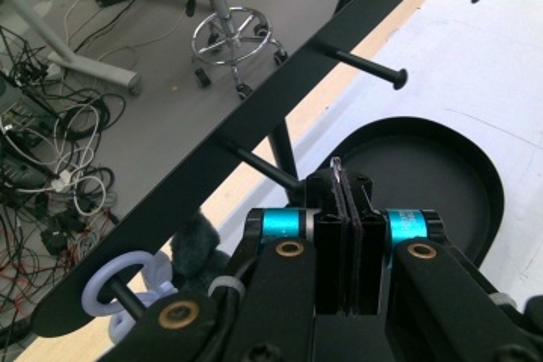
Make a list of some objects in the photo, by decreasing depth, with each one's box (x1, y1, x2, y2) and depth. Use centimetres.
- swivel chair base: [192, 0, 288, 100], 136.2 cm
- dark fuzzy object: [170, 210, 229, 294], 16.7 cm
- black jewelry stand: [32, 0, 401, 336], 12.7 cm

